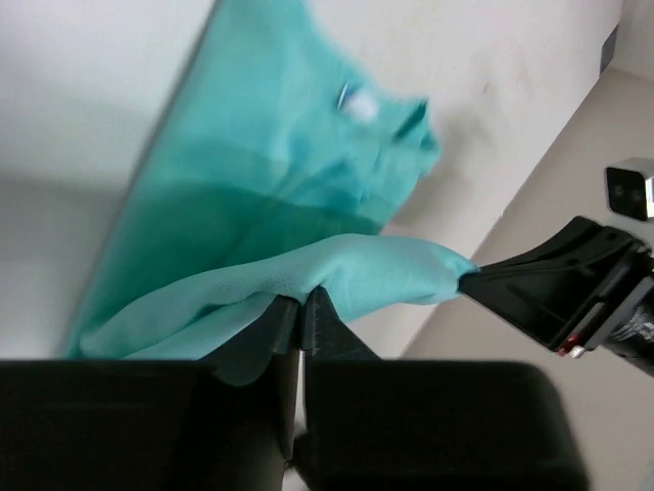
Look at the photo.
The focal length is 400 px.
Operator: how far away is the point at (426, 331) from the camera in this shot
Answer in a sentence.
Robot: From where the picture was taken, the point at (426, 331) is about 81.2 centimetres away.
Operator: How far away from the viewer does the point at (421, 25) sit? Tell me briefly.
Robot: The depth of the point at (421, 25) is 25.6 centimetres.
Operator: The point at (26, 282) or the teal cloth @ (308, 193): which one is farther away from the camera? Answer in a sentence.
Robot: In this photo, of the point at (26, 282) and the teal cloth @ (308, 193), the more distant one is the teal cloth @ (308, 193).
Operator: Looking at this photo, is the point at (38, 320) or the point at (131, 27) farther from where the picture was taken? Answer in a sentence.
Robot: Between the point at (38, 320) and the point at (131, 27), the more distant from the lens is the point at (38, 320).
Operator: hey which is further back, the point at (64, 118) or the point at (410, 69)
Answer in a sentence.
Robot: Of the pair the point at (64, 118) and the point at (410, 69), the one farther out is the point at (410, 69).
